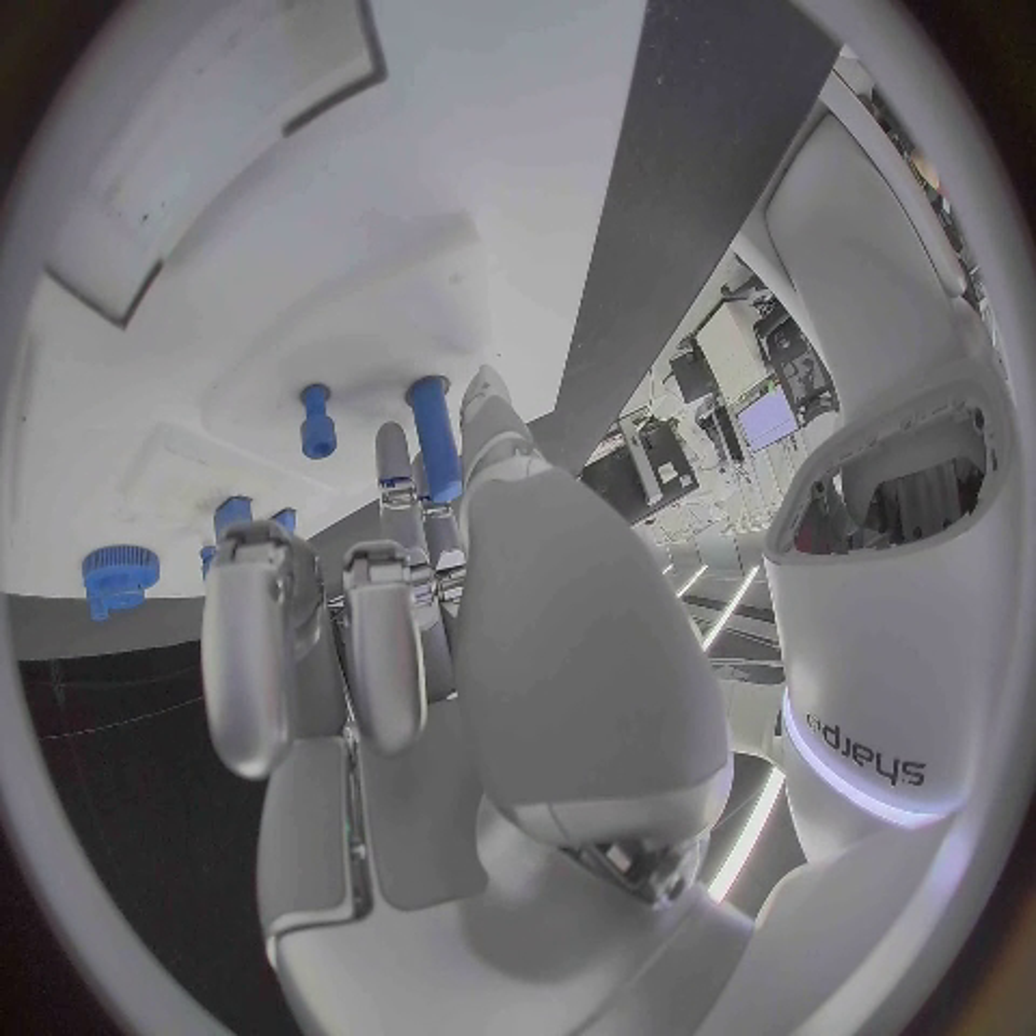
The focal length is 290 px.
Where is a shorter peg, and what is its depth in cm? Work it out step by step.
Position in the image: (318, 415)
Opposite edges: (318, 385), (318, 458)
Span in pixels = 458 - 385 = 73 px
Real span ≈ 2.3 cm
Distance from the camera = focal length · real span / span in pixels = 290 · 2.3 / 73 = 9.1 cm
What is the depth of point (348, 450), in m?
0.142
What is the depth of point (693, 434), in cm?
248.1
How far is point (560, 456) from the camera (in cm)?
39.8
